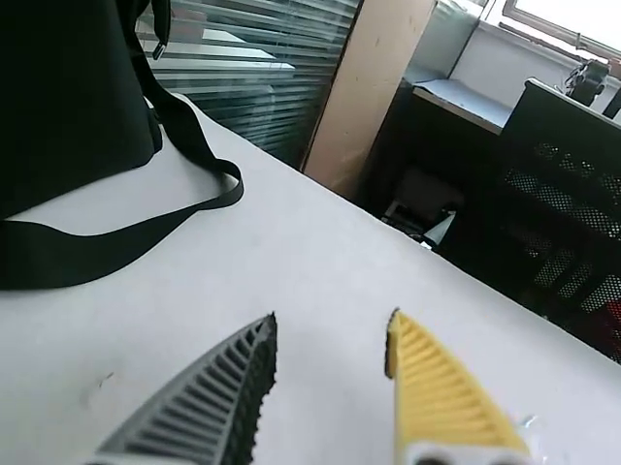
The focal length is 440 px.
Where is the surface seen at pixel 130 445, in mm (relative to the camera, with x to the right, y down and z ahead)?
(-32, 37, 78)

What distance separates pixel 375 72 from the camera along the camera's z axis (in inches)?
43.94

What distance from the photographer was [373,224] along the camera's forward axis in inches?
19.36

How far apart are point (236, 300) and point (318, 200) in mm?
208

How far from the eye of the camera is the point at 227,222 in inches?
15.48

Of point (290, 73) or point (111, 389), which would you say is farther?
point (290, 73)

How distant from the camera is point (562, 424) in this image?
328 millimetres

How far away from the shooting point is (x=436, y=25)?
4.864 feet

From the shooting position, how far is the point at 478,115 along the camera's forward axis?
1483mm

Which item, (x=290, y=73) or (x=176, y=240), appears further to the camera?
(x=290, y=73)

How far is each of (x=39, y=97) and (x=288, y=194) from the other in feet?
0.82

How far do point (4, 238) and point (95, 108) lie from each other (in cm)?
11.5

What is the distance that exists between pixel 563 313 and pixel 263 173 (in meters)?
0.44

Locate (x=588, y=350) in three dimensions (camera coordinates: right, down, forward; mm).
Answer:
(270, 113, 428)

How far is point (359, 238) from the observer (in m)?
0.45

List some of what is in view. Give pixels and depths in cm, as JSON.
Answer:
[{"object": "black strap", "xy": [147, 228], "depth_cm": 33.9}, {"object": "black bag", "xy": [58, 87], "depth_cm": 29.0}]

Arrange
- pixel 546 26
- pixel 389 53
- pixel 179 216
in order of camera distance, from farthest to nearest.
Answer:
pixel 546 26
pixel 389 53
pixel 179 216

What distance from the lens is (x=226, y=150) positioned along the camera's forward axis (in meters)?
0.51
